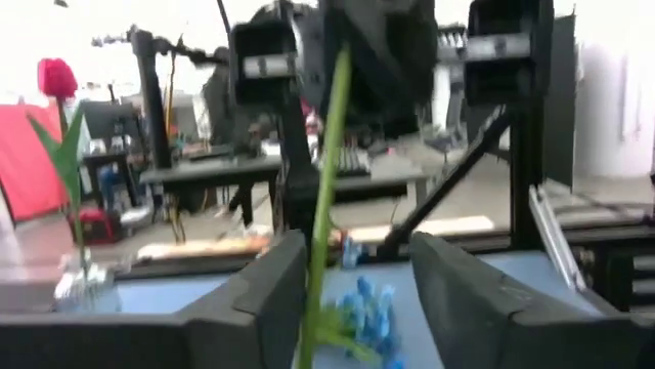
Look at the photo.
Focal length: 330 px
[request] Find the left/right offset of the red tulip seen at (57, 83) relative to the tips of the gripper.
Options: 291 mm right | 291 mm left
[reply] 291 mm left
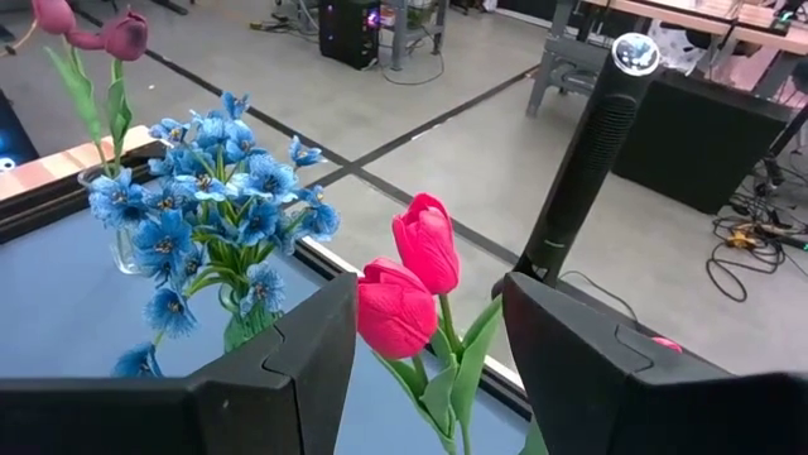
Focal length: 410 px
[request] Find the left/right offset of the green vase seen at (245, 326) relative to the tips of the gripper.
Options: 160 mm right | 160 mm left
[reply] 160 mm left
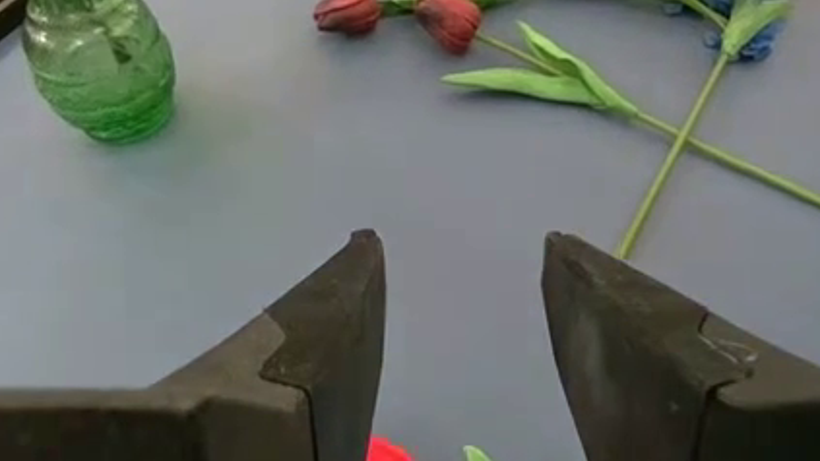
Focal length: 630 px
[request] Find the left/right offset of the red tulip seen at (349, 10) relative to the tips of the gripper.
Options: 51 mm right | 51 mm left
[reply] 51 mm left
